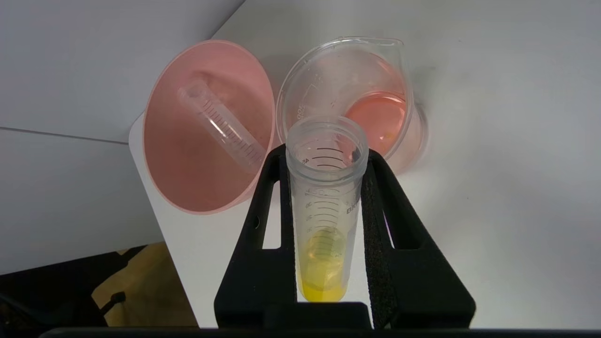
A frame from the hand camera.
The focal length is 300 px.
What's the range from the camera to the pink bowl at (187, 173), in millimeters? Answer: 306
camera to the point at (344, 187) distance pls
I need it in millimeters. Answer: 112
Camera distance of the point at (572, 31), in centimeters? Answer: 21.1
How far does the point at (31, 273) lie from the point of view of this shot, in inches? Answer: 32.0
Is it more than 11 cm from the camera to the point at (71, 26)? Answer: Yes
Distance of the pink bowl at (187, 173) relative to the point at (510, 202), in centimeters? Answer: 28.2
